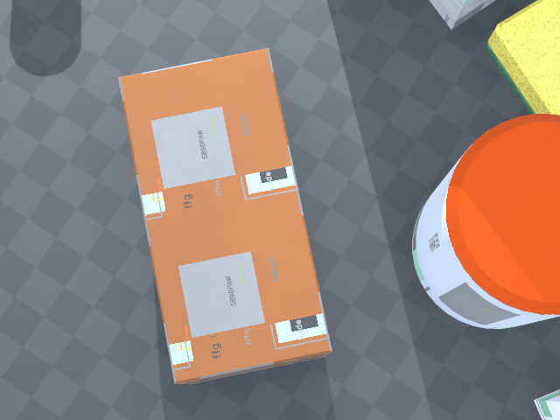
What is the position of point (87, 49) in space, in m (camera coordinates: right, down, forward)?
(-0.092, -0.077, 0.501)

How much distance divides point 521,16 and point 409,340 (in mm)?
156

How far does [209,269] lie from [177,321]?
2.3cm

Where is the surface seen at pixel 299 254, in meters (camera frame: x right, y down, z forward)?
(0.008, 0.017, 0.404)

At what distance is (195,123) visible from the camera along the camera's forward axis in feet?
1.354

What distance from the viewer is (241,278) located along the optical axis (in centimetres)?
40.3

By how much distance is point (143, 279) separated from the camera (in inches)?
19.01

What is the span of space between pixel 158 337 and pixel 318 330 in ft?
0.349

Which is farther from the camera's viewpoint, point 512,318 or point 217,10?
point 217,10

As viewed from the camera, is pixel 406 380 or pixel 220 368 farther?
pixel 406 380

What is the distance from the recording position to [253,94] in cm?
41.5

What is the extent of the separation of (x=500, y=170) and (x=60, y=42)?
0.232 m

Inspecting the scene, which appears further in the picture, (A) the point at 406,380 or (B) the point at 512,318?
(A) the point at 406,380

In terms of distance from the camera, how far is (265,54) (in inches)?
16.43

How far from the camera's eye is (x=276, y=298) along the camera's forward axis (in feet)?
1.317

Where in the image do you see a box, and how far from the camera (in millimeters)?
(223,218), 407 millimeters

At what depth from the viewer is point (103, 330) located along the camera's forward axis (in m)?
0.479

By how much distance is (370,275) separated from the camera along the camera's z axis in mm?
483
